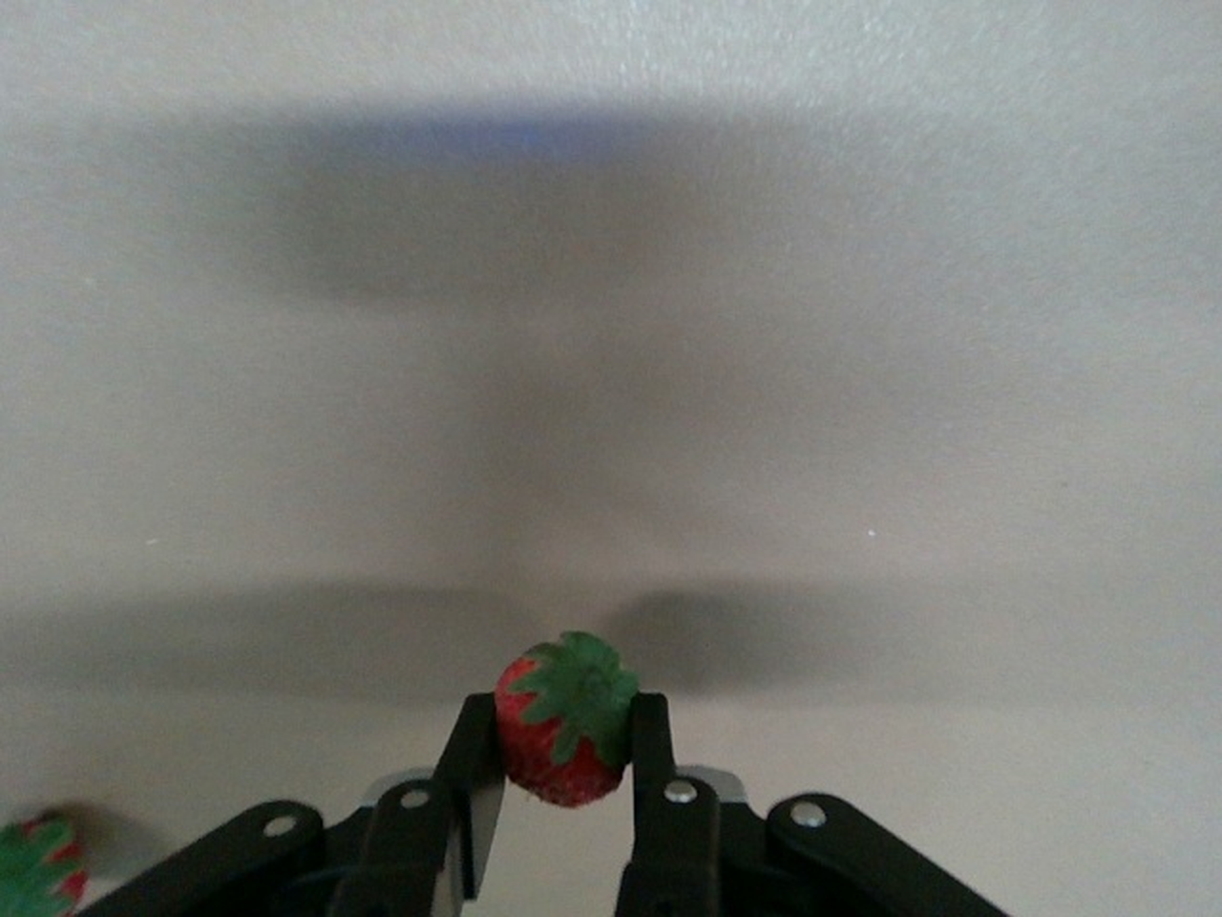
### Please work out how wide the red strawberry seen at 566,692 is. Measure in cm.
2.5 cm wide.

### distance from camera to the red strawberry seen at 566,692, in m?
It's 0.143 m away.

